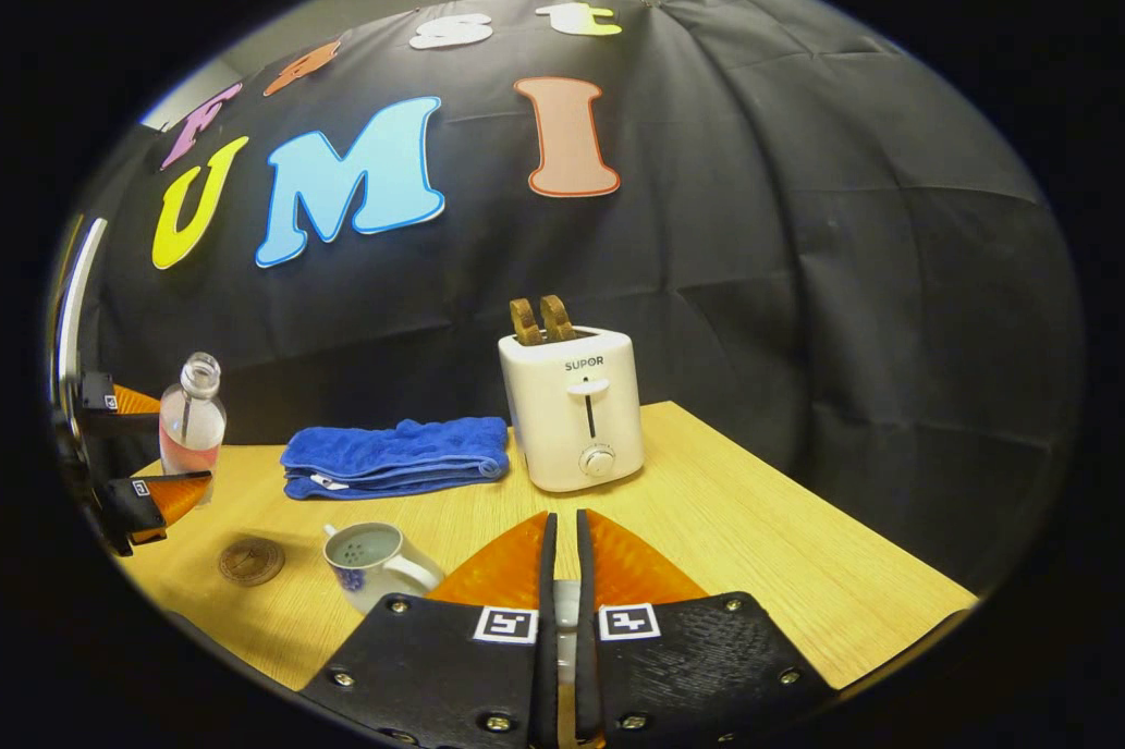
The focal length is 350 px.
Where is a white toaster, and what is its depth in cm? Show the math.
Pixel: (572, 406)
Endpoints: (510, 417), (639, 398)
Apparent size = sqrt((639 - 510)**2 + (417 - 398)**2) = 130 px
True size ~ 12.4 cm
Depth = focal length * true size / apparent size = 350 * 12.4 / 130 = 33.4 cm
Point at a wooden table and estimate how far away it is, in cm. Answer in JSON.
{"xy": [757, 542], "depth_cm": 19.9}
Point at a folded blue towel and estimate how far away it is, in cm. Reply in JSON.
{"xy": [398, 455], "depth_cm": 38.0}
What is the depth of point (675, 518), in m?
0.26
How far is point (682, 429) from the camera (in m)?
0.44
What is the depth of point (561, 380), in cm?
30.2
